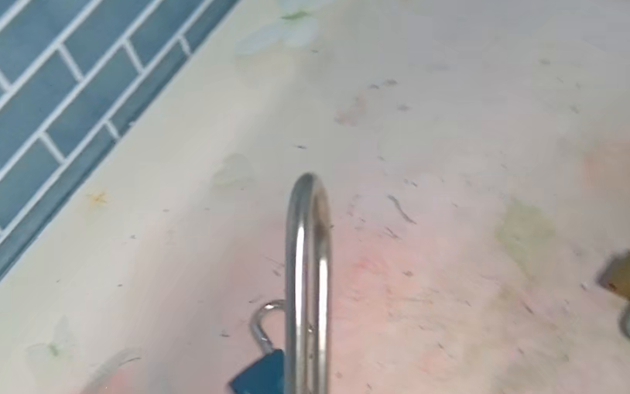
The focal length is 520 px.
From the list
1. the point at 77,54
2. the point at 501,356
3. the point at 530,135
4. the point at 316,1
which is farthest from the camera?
the point at 316,1

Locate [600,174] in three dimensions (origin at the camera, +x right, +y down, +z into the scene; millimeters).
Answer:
(157, -6, 343)

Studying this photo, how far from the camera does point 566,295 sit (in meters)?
0.296

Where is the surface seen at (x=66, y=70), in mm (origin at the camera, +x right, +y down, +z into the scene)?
(-238, -111, 493)

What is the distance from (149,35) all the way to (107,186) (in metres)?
0.171

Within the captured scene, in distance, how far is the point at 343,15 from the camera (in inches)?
20.87

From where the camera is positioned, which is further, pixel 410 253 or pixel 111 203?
pixel 111 203

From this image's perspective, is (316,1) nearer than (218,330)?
No

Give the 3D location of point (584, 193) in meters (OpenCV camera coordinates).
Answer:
(0.147, 0.003, 0.337)

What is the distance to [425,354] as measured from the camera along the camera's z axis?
0.290m

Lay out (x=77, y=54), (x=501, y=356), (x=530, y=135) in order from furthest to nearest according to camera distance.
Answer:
1. (x=77, y=54)
2. (x=530, y=135)
3. (x=501, y=356)

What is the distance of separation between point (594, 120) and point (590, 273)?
0.106 m

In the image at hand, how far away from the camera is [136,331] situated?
1.159 ft

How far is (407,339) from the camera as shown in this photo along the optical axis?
29.9 cm

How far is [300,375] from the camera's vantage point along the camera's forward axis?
9.2cm

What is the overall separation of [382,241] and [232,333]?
111 millimetres

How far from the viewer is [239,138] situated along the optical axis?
0.462 metres

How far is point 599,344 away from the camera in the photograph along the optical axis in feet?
0.902

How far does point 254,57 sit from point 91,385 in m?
0.329

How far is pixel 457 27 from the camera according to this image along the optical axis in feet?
1.545

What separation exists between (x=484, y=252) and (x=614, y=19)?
192 mm

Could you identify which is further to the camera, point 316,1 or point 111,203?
point 316,1

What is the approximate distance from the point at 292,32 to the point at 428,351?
0.342m
